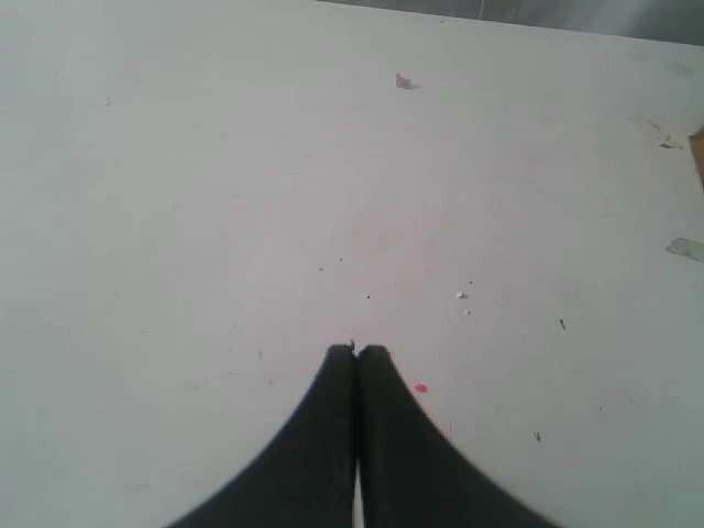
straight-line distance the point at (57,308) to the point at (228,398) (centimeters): 10.8
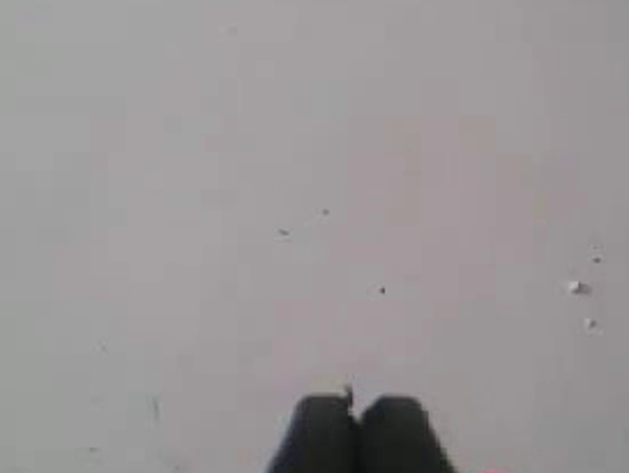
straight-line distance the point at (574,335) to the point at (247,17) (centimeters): 16.9
